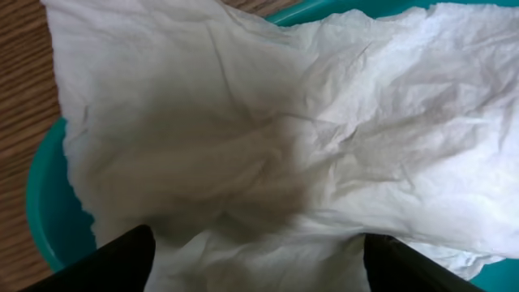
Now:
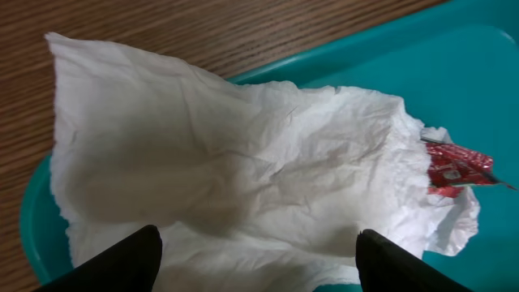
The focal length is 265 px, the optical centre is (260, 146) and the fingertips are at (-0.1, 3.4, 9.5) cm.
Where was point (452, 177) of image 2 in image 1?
out of view
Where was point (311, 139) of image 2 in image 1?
[396, 87]
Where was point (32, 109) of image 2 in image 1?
[32, 80]
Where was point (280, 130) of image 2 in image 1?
[351, 77]
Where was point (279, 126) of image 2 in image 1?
[348, 73]
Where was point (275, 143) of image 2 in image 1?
[343, 96]
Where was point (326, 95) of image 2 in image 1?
[413, 21]
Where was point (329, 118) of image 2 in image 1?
[419, 54]
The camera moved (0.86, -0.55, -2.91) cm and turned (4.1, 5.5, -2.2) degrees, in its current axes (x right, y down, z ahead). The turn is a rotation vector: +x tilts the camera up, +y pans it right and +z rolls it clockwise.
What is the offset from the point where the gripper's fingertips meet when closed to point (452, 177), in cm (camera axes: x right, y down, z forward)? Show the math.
In image 1: out of view, so can't triangulate
Estimated depth ≈ 11.6 cm
Right of the camera ≈ 8.6 cm
Down from the camera ≈ 1.4 cm
From the fingertips = (right, down, depth) − fingertips = (8.6, 1.4, 11.6) − (-0.1, 3.4, 9.5) = (8.7, -2.0, 2.1) cm
Between the fingers? no
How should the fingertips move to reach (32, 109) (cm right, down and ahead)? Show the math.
In image 1: (32, 80)
Lens distortion: small
Corrected for the turn = (32, 80) rotated by (-4.1, -5.5, 2.2) degrees = (-9, 85)
Shift in x = -9 − 32 = -41 px
Pixels from centre = -9 − 260 = -269 px
Depth = (focal length × move right − pixels from centre × move ahead) ÷ shift = (265 × 0.86 − (-269) × (-2.91)) ÷ (-41) = (227.9 − 782.79) ÷ (-41) = -554.89 ÷ (-41) = 13.5 cm
Right of the camera ≈ -11.8 cm
Down from the camera ≈ -1.9 cm
From the fingertips = (right, down, depth) − fingertips = (-11.8, -1.9, 13.5) − (-0.1, 3.4, 9.5) = (-11.7, -5.3, 4.0) cm
Between the fingers? no
